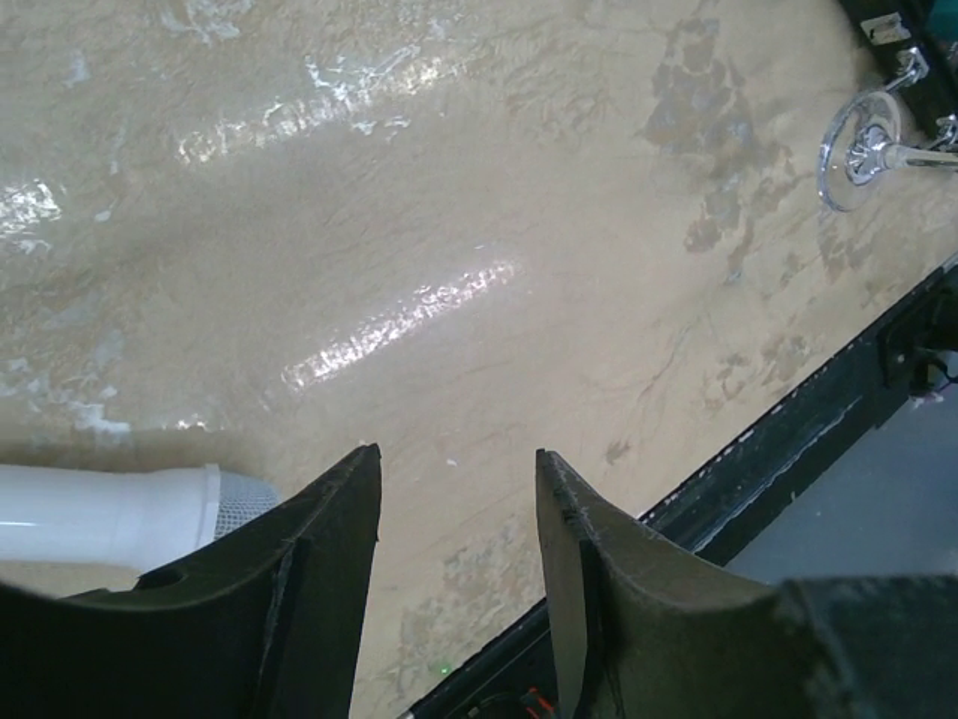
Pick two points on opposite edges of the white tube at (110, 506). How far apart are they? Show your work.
Actual size ≈ 3.4 cm
Edge pixels: (110, 474), (111, 564)
Size in pixels = √((111 - 110)² + (564 - 474)²) = 90 px
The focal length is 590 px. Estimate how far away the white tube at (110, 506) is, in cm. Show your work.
Distance from the camera = focal length × actual size / size in pixels = 590 × 3.4 / 90 = 22.3 cm
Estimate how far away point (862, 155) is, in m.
0.488
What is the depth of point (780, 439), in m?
0.525
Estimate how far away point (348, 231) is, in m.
0.276
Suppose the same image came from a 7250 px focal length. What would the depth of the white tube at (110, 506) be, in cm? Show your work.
Distance from the camera = focal length × actual size / size in pixels = 7250 × 3.4 / 90 = 273.9 cm
